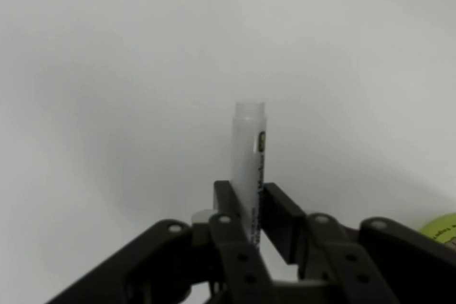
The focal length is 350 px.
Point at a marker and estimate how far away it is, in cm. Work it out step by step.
Location: (247, 126)
Endpoints: (230, 173), (263, 175)
Size in pixels = √((263 - 230)² + (175 - 173)²) = 33 px
Physical size ≈ 1.5 cm
Depth = focal length × physical size / size in pixels = 350 × 1.5 / 33 = 15.9 cm
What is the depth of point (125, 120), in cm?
28.5
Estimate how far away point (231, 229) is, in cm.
12.3
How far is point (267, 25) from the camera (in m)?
0.26
